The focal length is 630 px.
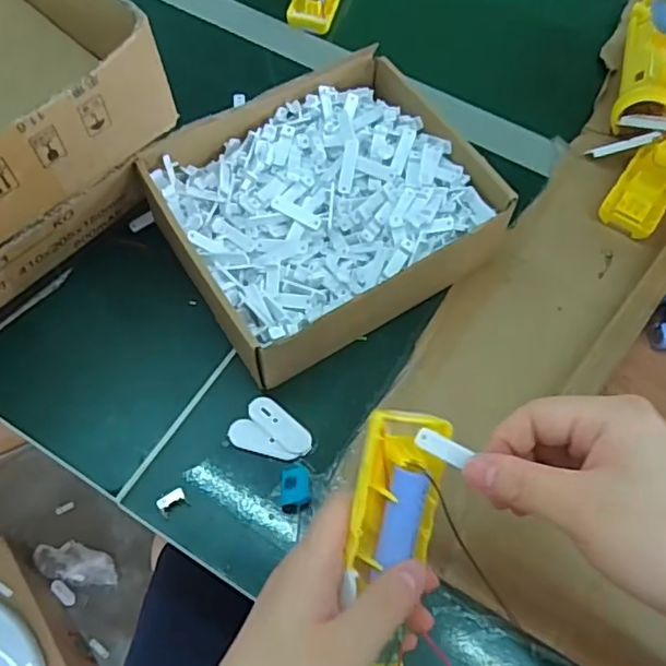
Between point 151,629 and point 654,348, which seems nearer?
point 654,348

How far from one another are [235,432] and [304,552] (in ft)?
0.426

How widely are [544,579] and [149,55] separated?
0.388 metres

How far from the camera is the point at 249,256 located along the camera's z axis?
0.434 metres

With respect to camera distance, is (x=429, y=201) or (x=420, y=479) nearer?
(x=420, y=479)

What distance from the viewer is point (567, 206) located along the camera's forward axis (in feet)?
1.674

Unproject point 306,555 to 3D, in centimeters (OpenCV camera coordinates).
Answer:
(-1.3, 10.5, 29.8)

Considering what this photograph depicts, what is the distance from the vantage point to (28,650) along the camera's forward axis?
0.930 metres

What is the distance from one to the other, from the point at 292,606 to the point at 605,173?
42.1 centimetres

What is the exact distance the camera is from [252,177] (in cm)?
45.5

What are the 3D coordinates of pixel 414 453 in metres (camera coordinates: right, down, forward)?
(0.040, 0.059, 0.311)

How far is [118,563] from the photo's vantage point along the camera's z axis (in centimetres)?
103.0

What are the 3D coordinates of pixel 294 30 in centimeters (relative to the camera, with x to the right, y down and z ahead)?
(-3.7, -28.9, 60.5)

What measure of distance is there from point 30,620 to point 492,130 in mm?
950

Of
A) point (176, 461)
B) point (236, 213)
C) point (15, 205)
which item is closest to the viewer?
point (15, 205)

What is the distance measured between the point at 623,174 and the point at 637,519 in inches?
13.61

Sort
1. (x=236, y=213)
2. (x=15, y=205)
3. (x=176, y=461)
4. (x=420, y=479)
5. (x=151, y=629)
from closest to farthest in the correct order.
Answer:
(x=420, y=479) < (x=15, y=205) < (x=176, y=461) < (x=236, y=213) < (x=151, y=629)

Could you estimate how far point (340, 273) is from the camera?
42.1 centimetres

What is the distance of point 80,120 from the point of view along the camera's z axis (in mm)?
361

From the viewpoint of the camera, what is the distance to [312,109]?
1.550 feet

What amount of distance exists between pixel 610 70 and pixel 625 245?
209 mm

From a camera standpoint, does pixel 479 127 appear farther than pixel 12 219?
Yes

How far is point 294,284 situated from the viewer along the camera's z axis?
422 mm
